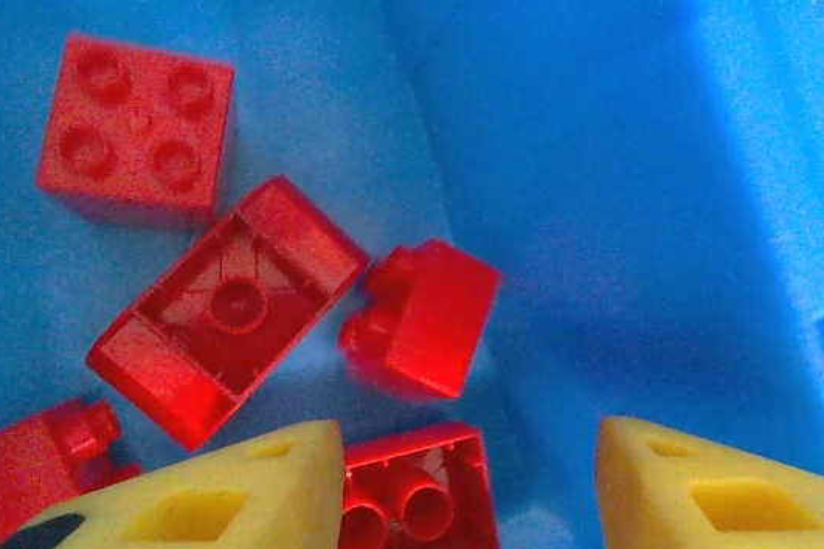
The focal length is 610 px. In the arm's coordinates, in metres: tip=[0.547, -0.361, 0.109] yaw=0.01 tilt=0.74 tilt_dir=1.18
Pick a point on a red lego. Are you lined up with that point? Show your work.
Red lego: pixel (188, 354)
Going straight down, the gripper lands at: (376, 416)
Gap right in the picture ~ -0.045 m
Gap up in the picture ~ 0.015 m
Picture right, in the arm's axes = (cos(yaw), sin(yaw)) = (cos(0.01), sin(0.01)) = (1.000, 0.010)
Picture up, in the arm's axes = (-sin(yaw), cos(yaw)) = (-0.010, 1.000)
Move = gap right * picture right + gap up * picture up = -0.045 * (1.000, 0.010) + 0.015 * (-0.010, 1.000) = (-0.045, 0.015) m
New position = tip + move = (0.547, -0.361) + (-0.045, 0.015) = (0.502, -0.346) m
Distance to move = sqrt((-0.045)**2 + 0.015**2) = 0.047 m
Lined up (within 0.02 m)? 0.047 >= 0.02, so no
